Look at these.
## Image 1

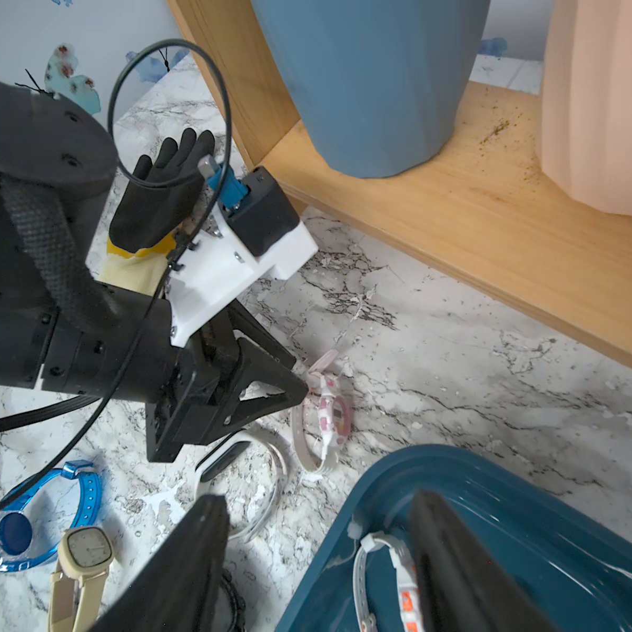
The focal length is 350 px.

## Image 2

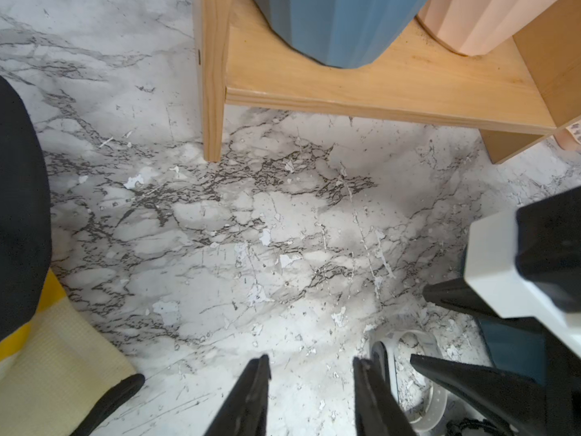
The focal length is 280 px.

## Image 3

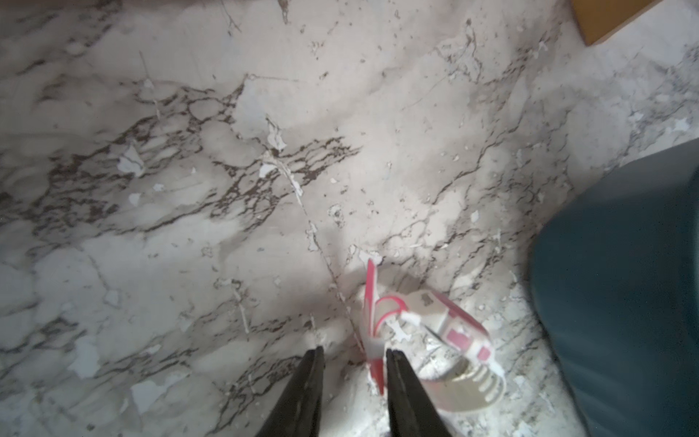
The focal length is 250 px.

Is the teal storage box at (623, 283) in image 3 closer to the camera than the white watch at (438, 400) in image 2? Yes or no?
Yes.
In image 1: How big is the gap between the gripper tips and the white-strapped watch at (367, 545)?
13.5cm.
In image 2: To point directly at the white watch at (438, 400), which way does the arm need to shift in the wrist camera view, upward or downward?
Down.
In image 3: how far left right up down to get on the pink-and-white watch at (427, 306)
3.3cm right, 0.9cm up.
